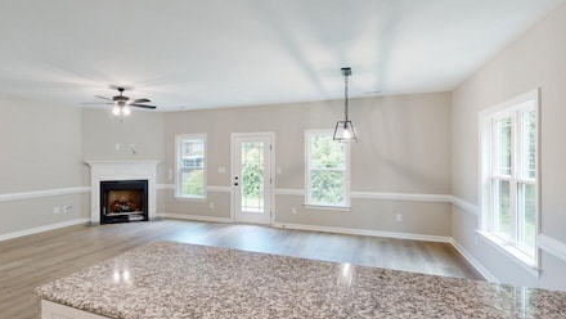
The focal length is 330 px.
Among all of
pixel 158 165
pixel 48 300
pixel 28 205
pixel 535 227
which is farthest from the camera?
pixel 158 165

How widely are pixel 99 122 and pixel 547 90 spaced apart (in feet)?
23.3

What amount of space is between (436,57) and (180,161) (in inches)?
219

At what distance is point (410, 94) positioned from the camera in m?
6.10

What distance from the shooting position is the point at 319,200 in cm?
660

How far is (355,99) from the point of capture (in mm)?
6370

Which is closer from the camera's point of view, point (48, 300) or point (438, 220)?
point (48, 300)

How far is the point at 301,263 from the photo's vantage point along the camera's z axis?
1.68 m

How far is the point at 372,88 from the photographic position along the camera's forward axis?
5.45 m

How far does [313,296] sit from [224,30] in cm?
235

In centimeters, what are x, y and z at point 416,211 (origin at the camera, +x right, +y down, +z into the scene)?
(226, 91, 612)

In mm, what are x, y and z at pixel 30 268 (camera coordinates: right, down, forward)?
(-3251, 1399, 3783)

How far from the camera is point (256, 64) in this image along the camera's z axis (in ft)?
12.7

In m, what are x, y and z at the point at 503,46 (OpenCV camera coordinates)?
(2.14, -1.12, 3.58)

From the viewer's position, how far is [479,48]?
3611mm

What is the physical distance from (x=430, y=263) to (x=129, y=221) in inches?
225

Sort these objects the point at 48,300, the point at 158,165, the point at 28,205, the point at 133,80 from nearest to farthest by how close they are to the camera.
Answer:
the point at 48,300
the point at 133,80
the point at 28,205
the point at 158,165

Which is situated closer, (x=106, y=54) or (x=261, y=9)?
(x=261, y=9)

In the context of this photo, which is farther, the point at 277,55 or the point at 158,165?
the point at 158,165

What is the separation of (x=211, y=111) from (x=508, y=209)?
5.40 metres

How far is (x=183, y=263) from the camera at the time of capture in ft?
5.21

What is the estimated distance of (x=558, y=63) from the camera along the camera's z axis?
2.71 metres

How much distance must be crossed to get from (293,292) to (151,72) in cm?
362
